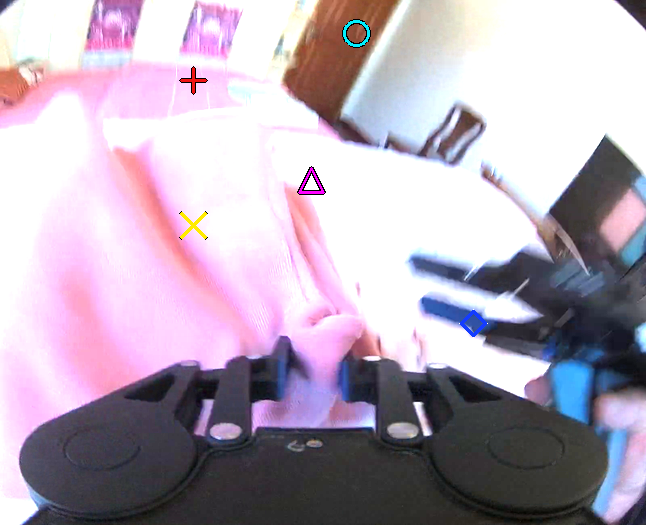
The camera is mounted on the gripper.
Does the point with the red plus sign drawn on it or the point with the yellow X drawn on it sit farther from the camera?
the point with the red plus sign drawn on it
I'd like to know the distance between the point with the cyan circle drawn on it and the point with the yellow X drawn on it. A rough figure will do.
approximately 3058 millimeters
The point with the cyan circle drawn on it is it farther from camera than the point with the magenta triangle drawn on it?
yep
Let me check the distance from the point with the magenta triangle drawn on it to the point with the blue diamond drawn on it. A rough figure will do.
approximately 215 millimeters
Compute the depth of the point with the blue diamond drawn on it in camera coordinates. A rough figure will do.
approximately 171 millimeters
